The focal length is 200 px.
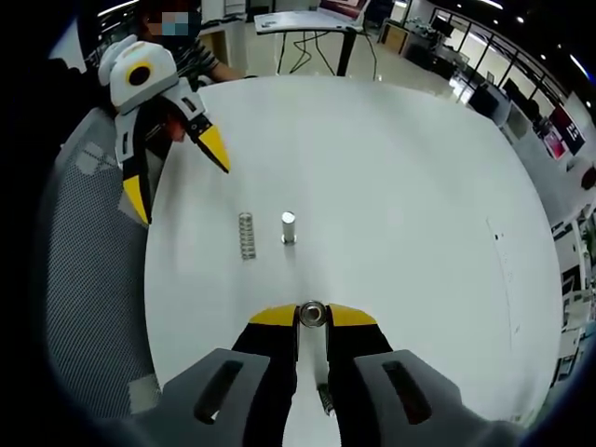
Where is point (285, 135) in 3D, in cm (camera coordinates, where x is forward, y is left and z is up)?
(29.9, 3.3, 13.8)

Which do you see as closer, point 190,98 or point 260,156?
point 190,98

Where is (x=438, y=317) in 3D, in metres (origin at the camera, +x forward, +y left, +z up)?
(0.191, -0.172, -0.125)

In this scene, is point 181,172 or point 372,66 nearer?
point 181,172

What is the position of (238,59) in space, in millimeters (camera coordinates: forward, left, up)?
(1650, 791, 1912)

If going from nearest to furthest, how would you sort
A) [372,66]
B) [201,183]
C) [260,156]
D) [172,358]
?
[172,358]
[201,183]
[260,156]
[372,66]

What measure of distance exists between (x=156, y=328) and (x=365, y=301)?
25.3 cm

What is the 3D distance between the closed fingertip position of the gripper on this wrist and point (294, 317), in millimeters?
32

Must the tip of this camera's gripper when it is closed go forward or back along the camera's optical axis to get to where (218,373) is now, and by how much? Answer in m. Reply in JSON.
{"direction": "back", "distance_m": 0.081}

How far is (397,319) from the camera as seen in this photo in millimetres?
190

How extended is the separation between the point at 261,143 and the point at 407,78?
3466mm

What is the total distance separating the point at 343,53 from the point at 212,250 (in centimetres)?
78.2

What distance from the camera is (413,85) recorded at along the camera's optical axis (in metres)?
2.215

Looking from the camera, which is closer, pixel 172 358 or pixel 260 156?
pixel 172 358

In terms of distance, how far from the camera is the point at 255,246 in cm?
21.8

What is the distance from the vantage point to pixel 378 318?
0.191m

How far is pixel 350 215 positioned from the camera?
244 millimetres

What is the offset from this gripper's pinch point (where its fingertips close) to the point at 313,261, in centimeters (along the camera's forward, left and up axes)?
(9.0, -0.4, 1.7)

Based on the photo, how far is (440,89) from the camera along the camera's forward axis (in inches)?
96.85

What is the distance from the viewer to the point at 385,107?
0.370 metres

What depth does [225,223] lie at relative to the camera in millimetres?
227

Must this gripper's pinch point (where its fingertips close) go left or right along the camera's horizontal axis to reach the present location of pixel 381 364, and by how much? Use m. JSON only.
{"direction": "right", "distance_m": 0.021}

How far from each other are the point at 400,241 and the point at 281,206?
0.159m

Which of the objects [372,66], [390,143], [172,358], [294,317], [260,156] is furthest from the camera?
[372,66]

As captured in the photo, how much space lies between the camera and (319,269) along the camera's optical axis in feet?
0.697

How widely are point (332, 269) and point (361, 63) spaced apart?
10.954 ft

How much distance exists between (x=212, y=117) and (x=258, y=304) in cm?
34.0
